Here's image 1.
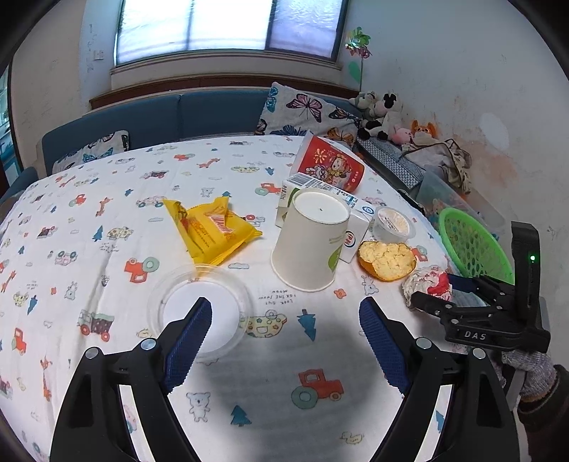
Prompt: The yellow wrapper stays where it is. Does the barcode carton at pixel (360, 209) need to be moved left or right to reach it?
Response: left

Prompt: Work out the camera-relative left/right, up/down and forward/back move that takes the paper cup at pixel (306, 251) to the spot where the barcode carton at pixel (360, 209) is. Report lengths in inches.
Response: right: 2.5 in; up: 1.7 in; forward: 1.4 in

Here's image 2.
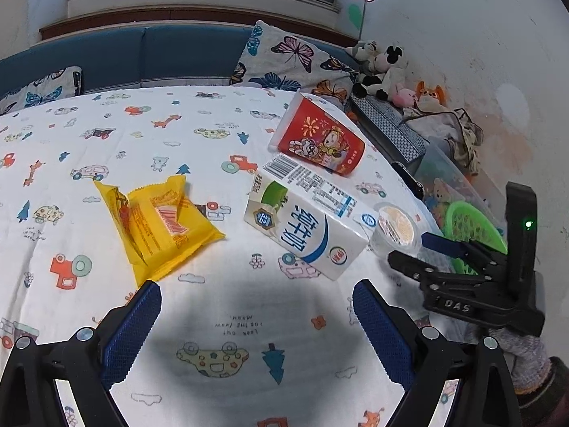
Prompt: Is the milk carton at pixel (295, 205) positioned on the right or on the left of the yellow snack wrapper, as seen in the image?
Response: right

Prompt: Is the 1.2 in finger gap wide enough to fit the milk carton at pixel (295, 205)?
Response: no

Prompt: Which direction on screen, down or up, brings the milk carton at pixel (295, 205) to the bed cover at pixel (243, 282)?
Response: down

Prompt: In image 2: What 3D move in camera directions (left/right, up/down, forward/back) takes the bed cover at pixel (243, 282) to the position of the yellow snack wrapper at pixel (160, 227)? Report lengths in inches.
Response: left: 2.6 in; up: 1.8 in; back: 0.6 in

